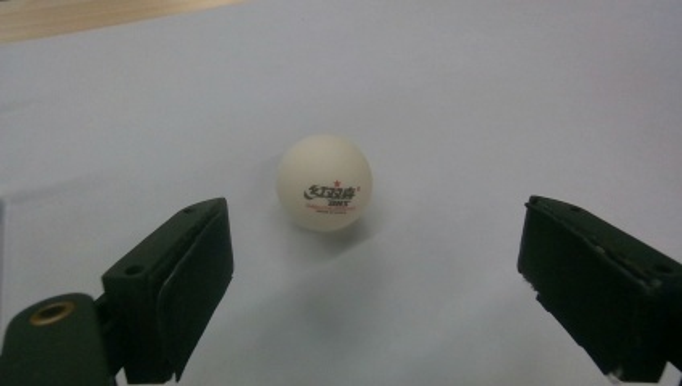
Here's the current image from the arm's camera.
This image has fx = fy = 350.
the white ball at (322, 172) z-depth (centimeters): 13
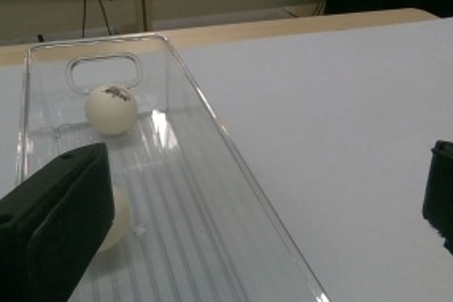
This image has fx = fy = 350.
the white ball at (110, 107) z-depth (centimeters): 26
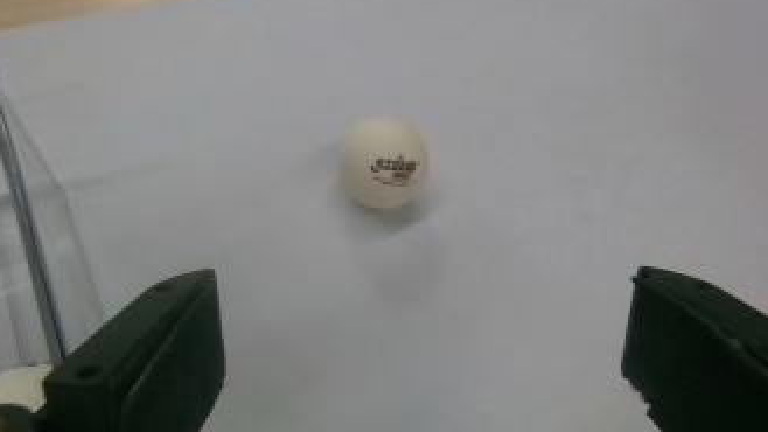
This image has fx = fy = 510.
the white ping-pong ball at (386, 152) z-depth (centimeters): 20
